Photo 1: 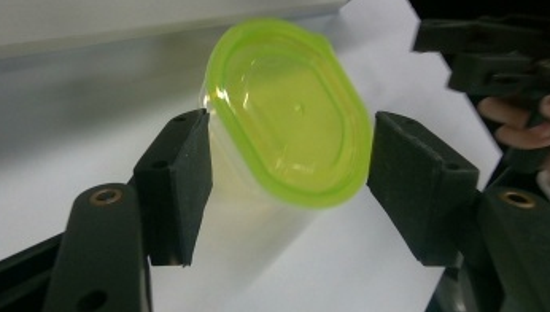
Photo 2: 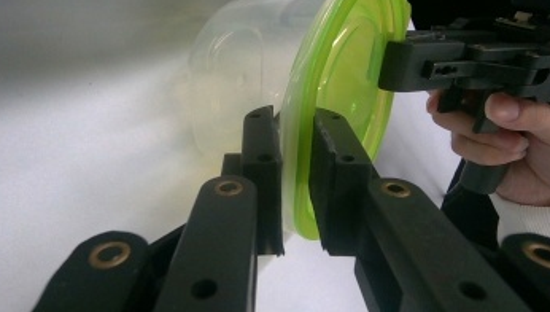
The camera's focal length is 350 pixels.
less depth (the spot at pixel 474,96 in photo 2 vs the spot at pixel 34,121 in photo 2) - The spot at pixel 34,121 in photo 2
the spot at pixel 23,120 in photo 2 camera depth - 10.7cm
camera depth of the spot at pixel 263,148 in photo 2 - 8.9cm
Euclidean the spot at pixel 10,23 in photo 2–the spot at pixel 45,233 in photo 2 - 7.0cm
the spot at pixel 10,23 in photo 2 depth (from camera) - 11.0cm
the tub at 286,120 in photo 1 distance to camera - 16.9cm
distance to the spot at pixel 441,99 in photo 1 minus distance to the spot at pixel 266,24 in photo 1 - 27.4cm
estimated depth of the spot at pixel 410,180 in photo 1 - 9.0cm
